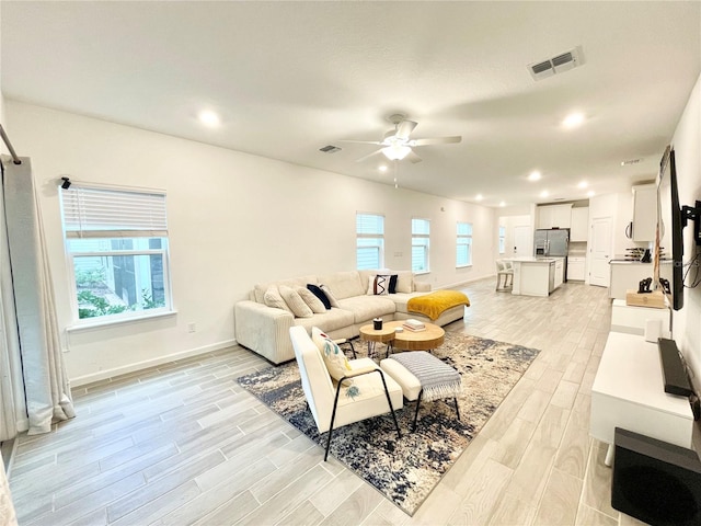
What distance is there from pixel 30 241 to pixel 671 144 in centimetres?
700

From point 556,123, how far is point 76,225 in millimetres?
5316

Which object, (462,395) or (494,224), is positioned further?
(494,224)

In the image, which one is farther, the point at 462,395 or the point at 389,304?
the point at 389,304

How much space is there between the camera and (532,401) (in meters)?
2.67

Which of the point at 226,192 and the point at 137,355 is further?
the point at 226,192

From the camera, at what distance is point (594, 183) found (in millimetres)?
6723

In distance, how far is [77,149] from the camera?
117 inches

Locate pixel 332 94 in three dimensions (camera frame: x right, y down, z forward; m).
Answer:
(-0.16, -1.53, 2.66)

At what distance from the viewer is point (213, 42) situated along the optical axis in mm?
1970

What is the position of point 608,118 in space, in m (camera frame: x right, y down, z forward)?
(2.84, -1.58, 3.21)

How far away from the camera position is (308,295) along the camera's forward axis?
4.09 m

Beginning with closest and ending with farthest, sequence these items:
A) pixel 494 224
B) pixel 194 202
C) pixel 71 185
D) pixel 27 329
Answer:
pixel 27 329 → pixel 71 185 → pixel 194 202 → pixel 494 224

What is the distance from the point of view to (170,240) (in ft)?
11.8

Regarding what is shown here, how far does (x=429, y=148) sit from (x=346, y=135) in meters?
1.32

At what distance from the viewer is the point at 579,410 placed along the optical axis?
251 cm

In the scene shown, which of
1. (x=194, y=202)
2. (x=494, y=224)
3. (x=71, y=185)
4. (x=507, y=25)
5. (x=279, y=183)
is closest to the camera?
(x=507, y=25)

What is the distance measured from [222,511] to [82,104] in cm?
360

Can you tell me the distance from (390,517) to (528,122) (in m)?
3.86

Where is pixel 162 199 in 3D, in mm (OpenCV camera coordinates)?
(-2282, -765, 3549)

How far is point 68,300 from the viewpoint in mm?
3004

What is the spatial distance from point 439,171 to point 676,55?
350 cm

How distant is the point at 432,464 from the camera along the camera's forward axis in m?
1.93
